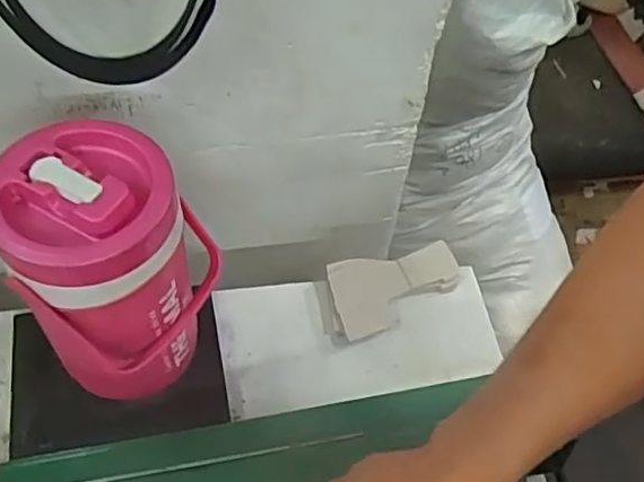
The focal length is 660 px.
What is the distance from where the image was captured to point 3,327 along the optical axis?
2.271 ft

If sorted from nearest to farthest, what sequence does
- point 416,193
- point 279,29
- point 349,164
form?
point 279,29, point 349,164, point 416,193

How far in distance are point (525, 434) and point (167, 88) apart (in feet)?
1.566

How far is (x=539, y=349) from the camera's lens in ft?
1.241

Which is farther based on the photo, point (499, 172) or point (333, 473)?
point (499, 172)

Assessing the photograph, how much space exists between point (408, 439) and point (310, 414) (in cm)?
8.4

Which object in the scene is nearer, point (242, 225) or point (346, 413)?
point (346, 413)

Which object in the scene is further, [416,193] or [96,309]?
[416,193]

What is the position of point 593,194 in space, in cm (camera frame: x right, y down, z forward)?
(72.0, -12.2, 178.4)

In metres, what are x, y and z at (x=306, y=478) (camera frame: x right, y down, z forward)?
(-0.013, 0.197, 0.548)

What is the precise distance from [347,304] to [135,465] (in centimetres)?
27.0

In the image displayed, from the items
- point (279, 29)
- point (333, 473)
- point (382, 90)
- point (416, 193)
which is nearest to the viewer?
point (333, 473)

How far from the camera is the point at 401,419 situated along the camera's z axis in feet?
1.829

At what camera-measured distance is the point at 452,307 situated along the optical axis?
28.87 inches

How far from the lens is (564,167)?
167.6 centimetres

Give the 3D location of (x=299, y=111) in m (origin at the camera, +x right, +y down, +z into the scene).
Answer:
(-0.024, -0.140, 0.720)

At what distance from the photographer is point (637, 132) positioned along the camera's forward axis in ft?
5.567

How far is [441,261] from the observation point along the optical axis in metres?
0.741

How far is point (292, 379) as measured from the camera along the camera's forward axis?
2.223 ft

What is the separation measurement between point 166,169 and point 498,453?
0.292m

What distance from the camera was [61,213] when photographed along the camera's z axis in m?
0.465

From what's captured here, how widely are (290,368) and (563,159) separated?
120.2cm

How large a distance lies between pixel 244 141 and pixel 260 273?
247 mm
